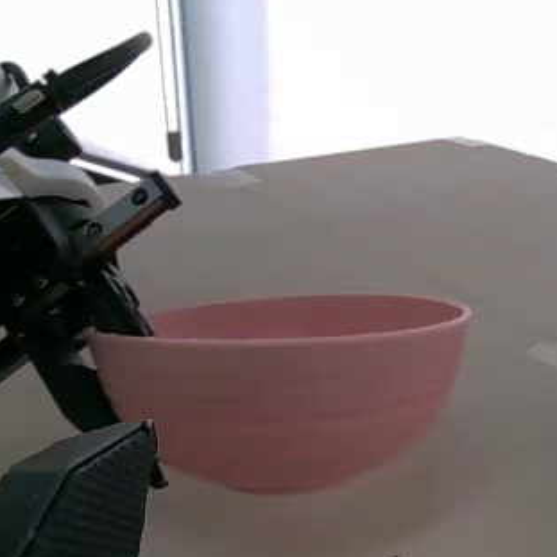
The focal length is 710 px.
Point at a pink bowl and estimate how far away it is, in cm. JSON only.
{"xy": [291, 393], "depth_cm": 21.7}
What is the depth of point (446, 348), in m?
0.241
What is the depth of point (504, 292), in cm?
49.1
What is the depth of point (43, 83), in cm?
22.4
